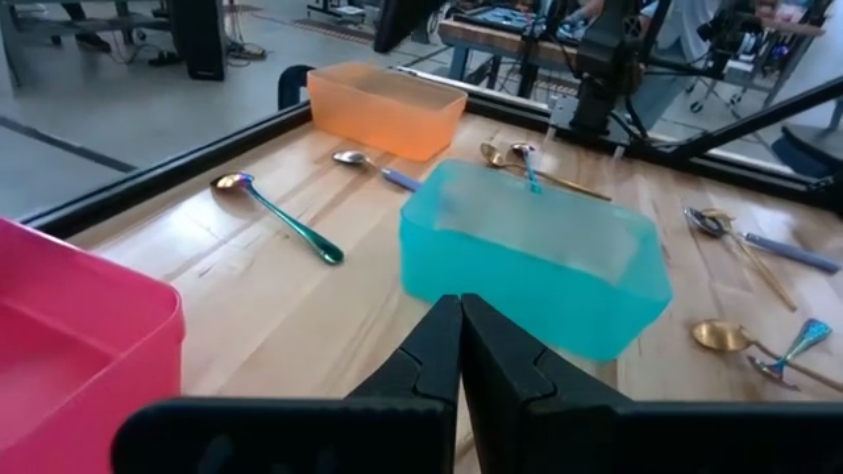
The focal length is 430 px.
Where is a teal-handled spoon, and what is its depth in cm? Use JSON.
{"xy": [232, 182], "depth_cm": 39.9}
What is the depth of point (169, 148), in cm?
223.3
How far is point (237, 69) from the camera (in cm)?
353.4
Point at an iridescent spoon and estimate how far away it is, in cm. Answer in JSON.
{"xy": [814, 331], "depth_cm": 36.3}
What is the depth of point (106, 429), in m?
0.18
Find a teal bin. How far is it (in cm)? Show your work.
Position in the image: (534, 277)
Edges: (402, 217), (668, 302)
Size in pixels = sqrt((668 - 402)^2 + (302 - 217)^2) = 279 px
Physical size: about 17.4 cm
Depth = focal length * physical size / size in pixels = 430 * 17.4 / 279 = 26.8 cm
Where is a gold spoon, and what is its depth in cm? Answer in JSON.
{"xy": [493, 157], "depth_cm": 55.9}
